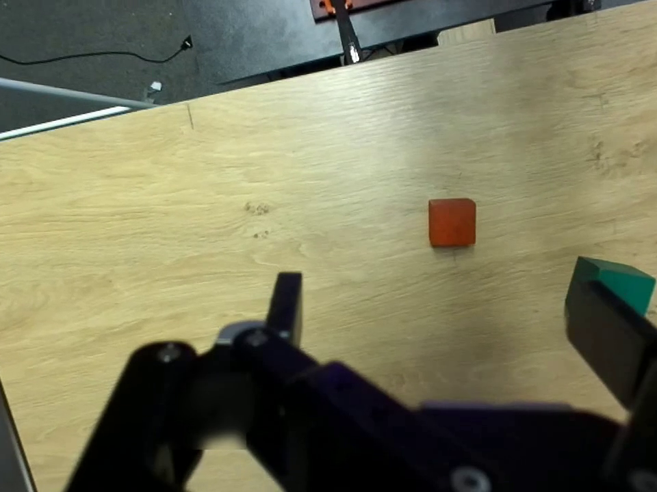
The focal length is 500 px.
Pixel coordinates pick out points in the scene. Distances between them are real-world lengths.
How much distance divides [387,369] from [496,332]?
0.387 feet

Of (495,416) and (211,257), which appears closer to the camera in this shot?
(495,416)

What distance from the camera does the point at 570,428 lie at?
0.091 metres

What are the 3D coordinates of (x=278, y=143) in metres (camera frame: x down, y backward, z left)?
(-0.100, -0.493, 0.049)

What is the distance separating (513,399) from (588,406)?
0.076 metres

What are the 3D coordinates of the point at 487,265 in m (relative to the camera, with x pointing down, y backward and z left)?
(0.019, -0.496, -0.157)

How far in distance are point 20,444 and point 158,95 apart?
1066mm

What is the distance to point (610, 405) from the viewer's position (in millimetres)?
511

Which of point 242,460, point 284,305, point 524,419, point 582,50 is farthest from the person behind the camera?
point 242,460

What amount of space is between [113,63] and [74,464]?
3.850ft

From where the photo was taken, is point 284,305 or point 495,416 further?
point 284,305

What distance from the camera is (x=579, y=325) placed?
0.502 feet

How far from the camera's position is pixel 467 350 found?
514mm

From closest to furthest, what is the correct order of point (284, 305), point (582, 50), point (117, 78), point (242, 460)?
point (284, 305) < point (582, 50) < point (242, 460) < point (117, 78)

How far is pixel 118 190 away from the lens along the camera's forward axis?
51.7 cm

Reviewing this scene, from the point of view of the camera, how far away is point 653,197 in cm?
47.0

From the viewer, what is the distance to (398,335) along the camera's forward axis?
51.7cm

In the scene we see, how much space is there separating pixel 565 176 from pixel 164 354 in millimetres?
457

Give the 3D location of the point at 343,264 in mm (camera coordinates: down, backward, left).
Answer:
(19, -508, -16)

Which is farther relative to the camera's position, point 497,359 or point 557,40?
point 497,359

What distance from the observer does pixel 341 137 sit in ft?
1.595

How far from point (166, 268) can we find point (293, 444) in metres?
0.459

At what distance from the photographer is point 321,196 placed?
49.8 cm
